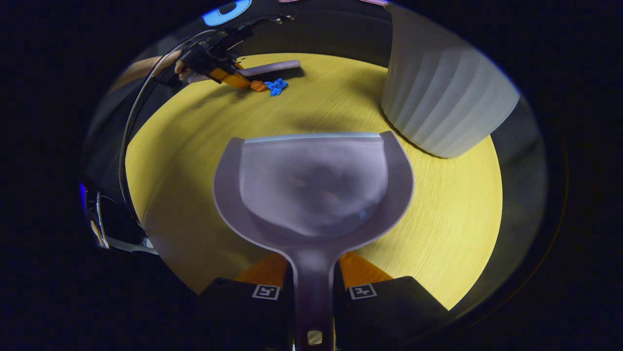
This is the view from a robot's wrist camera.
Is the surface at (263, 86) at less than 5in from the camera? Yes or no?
no

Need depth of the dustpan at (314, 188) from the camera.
~6.4in

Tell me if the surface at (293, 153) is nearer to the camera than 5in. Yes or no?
no

